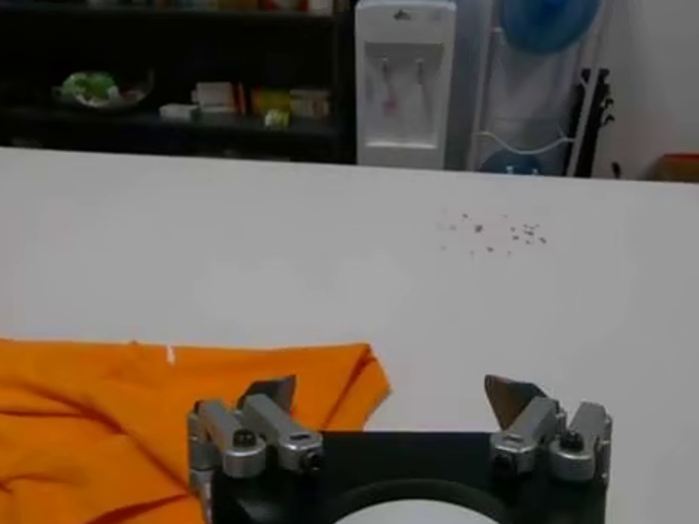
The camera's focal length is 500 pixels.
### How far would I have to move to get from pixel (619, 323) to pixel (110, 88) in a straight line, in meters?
1.932

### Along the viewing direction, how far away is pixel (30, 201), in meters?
0.630

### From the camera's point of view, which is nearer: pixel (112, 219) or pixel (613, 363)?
pixel (613, 363)

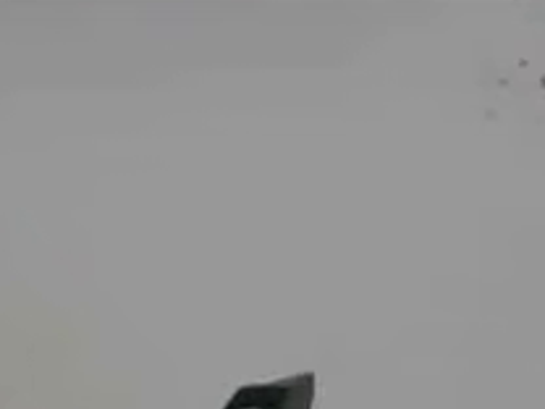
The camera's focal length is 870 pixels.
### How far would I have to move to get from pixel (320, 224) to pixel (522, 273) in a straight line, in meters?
0.110

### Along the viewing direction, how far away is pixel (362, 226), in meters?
0.452

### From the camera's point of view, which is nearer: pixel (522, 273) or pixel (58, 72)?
pixel (522, 273)

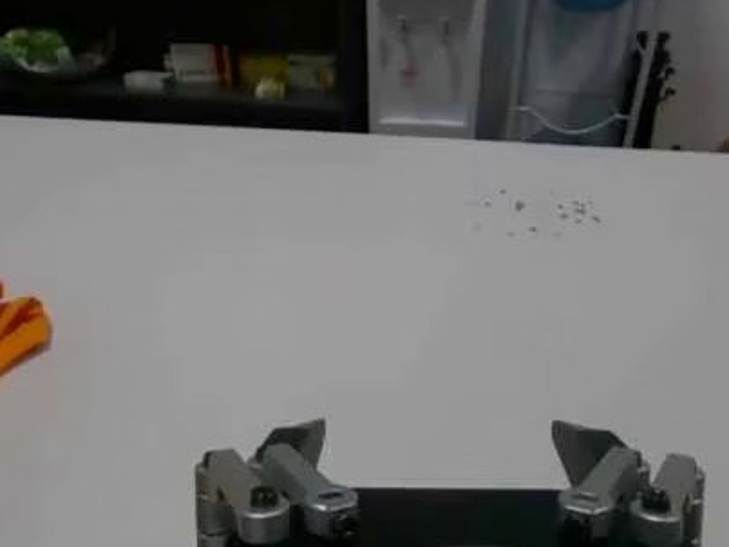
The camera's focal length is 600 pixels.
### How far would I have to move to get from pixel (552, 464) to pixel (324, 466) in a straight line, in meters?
0.125

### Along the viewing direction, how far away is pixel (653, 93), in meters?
1.736

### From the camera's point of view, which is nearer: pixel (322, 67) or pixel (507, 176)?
pixel (507, 176)

